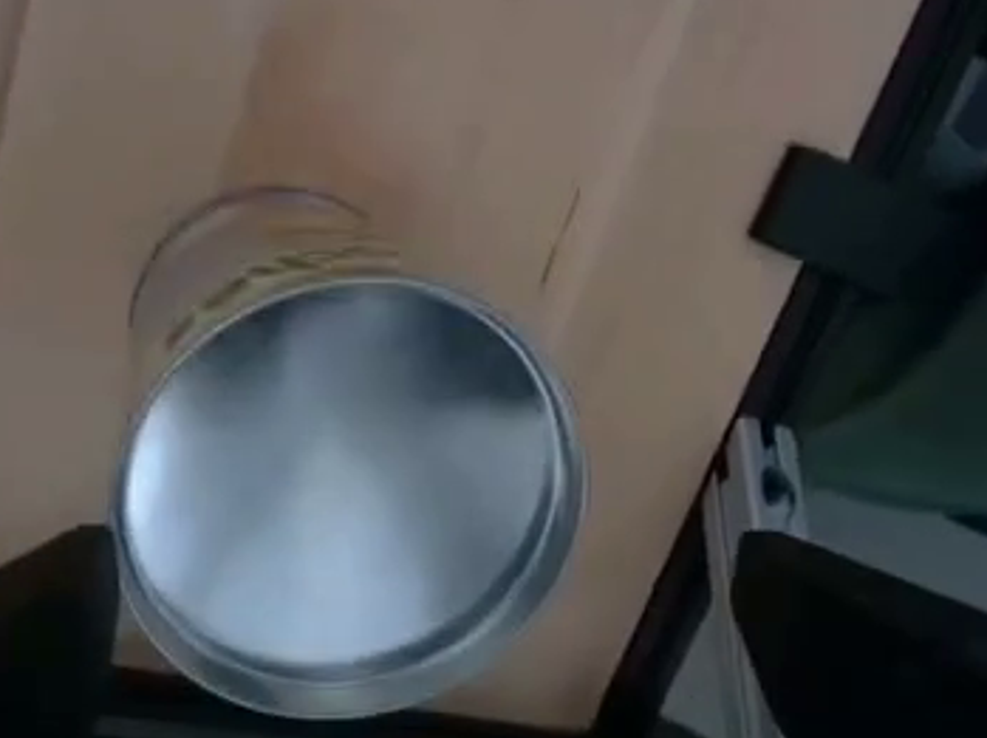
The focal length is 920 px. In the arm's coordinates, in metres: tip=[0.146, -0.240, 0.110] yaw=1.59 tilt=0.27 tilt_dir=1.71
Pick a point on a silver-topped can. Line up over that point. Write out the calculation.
Silver-topped can: at (352, 487)
Spot straight below the gripper: (390, 504)
Error right in the picture: about -0.005 m
Error up in the picture: about 0.003 m
Picture right, in the arm's axes = (cos(yaw), sin(yaw)) = (cos(1.59), sin(1.59)) = (-0.019, 1.000)
Picture up, in the arm's axes = (-sin(yaw), cos(yaw)) = (-1.000, -0.019)
Move = error right * picture right + error up * picture up = -0.005 * (-0.019, 1.000) + 0.003 * (-1.000, -0.019) = (-0.003, -0.005) m
Goal = tip + move = (0.146, -0.240) + (-0.003, -0.005) = (0.143, -0.245) m
Distance to move = sqrt((-0.003)^2 + (-0.005)^2) = 0.006 m
Already lined up (within 0.02 m)? 0.006 < 0.02, so yes
